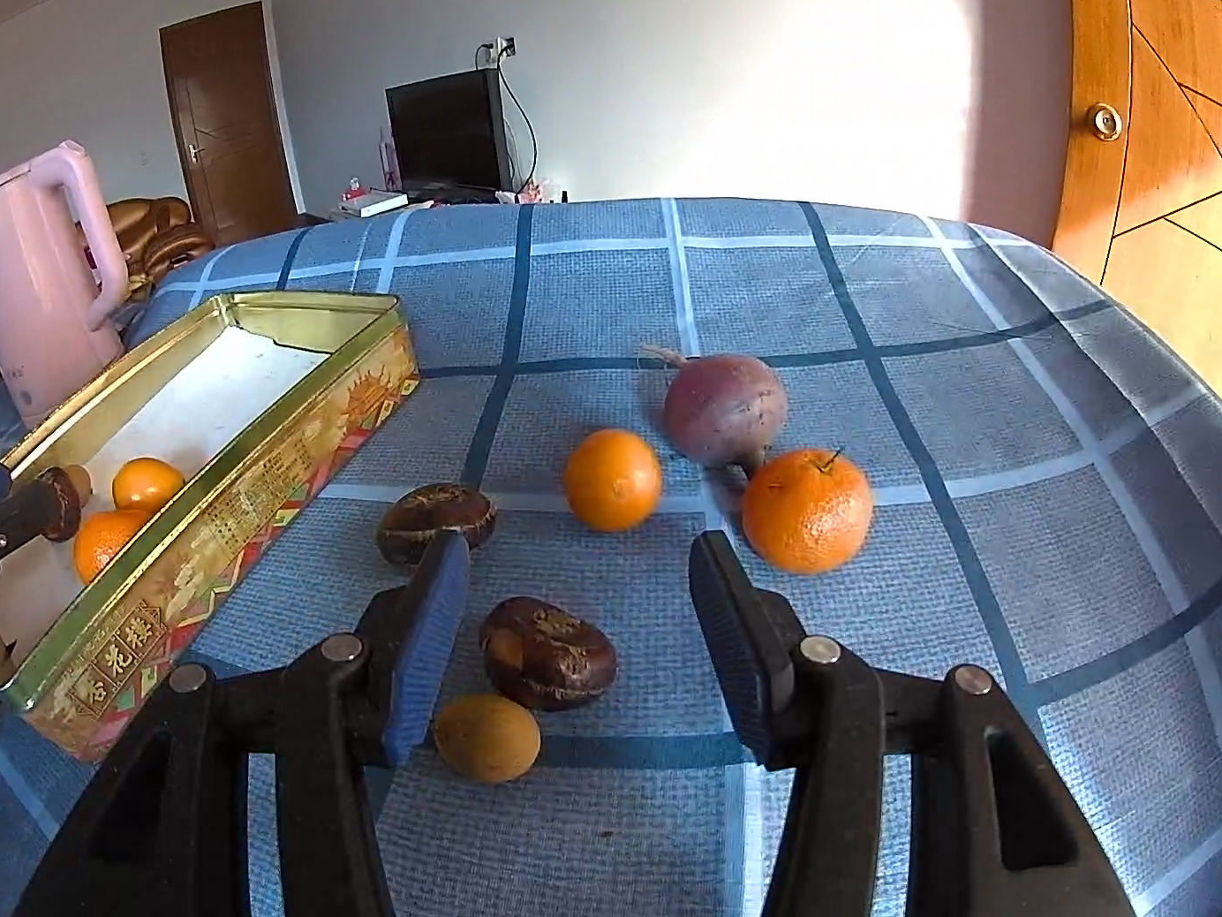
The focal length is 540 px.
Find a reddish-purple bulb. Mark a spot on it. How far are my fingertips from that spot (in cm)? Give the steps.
Where the fingertips would meet: pixel (581, 551), depth: about 12.9 cm
Reddish-purple bulb: pixel (725, 409), depth: about 20.3 cm
Ahead = object depth - fingertip depth = 20.3 - 12.9 = 7.4 cm
Right of the fingertips: about 5.6 cm
Down from the fingertips: about -3.4 cm
Distance = sqrt(ahead^2 + right^2 + down^2) = sqrt(7.4^2 + 5.6^2 + (-3.4)^2) = 9.9 cm
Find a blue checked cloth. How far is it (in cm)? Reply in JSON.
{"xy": [968, 413], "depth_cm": 22.6}
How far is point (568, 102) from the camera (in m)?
1.52
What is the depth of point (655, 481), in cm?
19.4
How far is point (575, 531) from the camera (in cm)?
20.6
